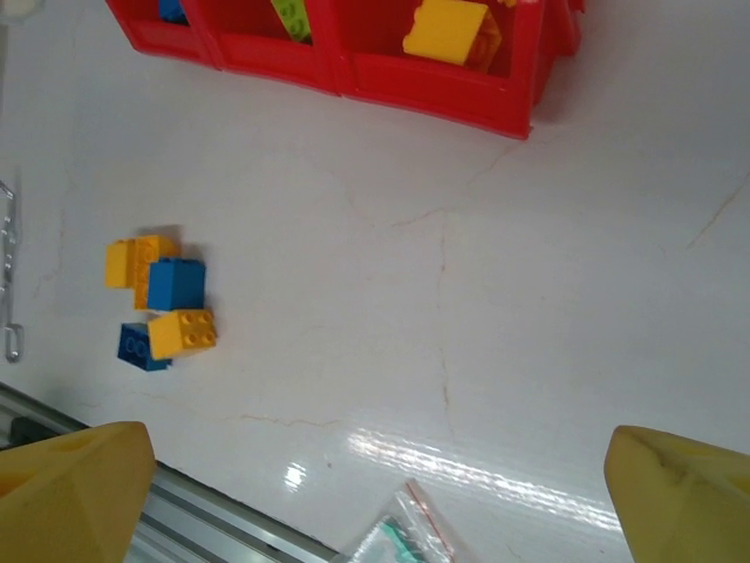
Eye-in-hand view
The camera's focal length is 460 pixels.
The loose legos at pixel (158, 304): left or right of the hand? left
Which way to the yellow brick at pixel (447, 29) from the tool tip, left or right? right
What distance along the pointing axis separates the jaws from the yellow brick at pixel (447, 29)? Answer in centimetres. 20.9
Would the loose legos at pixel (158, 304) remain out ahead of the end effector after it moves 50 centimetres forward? no
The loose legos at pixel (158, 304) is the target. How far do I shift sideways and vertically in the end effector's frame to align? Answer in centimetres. 17.4 to the left, then 10.7 down
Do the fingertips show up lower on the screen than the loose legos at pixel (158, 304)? yes
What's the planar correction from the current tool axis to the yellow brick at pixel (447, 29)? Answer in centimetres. 3.6 to the right, then 8.2 up
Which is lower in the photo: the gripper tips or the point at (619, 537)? the point at (619, 537)
